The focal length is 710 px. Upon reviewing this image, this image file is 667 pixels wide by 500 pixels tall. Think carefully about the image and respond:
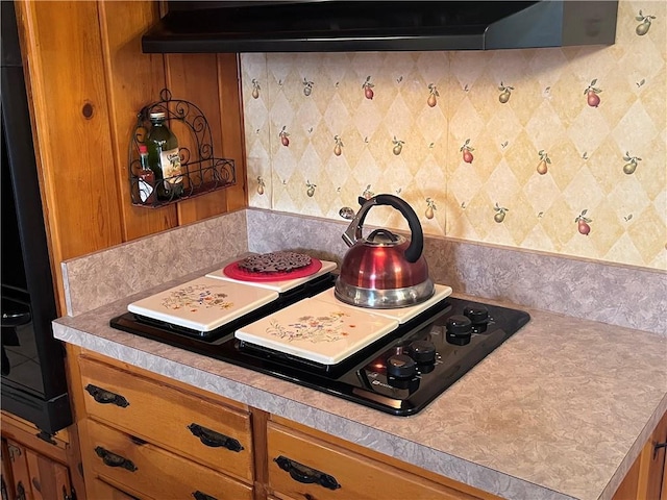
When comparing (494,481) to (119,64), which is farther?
(119,64)

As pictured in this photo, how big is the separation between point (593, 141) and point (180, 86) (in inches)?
38.9

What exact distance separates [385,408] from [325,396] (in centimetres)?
12

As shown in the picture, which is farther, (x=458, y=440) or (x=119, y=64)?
(x=119, y=64)

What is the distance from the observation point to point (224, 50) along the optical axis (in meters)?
1.45

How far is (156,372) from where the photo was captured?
1410 millimetres

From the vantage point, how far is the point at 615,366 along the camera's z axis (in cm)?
131

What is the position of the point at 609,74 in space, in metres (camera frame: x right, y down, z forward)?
(0.54, -0.34, 1.38)

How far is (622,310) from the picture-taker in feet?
4.76

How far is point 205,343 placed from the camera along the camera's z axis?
1.42m

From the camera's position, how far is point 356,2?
1372 mm

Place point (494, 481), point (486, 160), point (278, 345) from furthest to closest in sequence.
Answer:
point (486, 160) > point (278, 345) > point (494, 481)

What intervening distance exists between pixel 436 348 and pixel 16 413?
1053 millimetres

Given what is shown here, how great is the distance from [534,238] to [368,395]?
1.96 feet

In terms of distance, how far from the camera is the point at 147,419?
1.50 m

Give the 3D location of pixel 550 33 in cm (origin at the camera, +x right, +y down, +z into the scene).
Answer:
(35, -34, 112)

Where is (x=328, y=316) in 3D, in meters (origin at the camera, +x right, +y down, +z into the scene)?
(-0.01, 0.14, 1.46)

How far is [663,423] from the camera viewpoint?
4.43ft

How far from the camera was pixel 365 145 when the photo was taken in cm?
174

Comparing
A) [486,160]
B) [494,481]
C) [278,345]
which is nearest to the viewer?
[494,481]

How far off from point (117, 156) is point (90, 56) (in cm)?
23

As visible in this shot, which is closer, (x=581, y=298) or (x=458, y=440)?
(x=458, y=440)

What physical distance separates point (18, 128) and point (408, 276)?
871 millimetres
